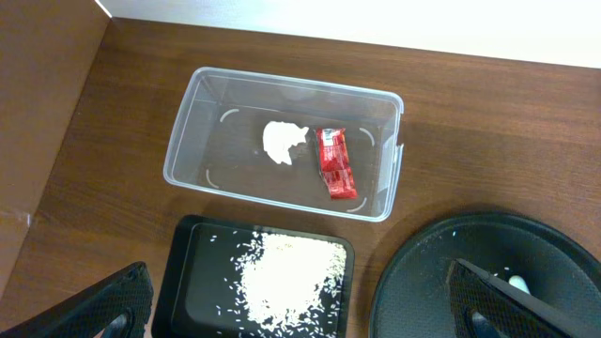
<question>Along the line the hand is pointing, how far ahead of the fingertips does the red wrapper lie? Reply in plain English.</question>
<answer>378 mm along the approach axis.</answer>
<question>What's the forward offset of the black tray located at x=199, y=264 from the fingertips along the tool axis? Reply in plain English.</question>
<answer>I'd say 294 mm.</answer>
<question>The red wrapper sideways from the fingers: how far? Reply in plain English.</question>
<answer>It comes to 53 mm to the right.</answer>
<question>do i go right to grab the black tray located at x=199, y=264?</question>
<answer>no</answer>
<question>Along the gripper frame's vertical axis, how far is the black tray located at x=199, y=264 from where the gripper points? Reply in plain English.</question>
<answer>Shift 274 mm down.</answer>
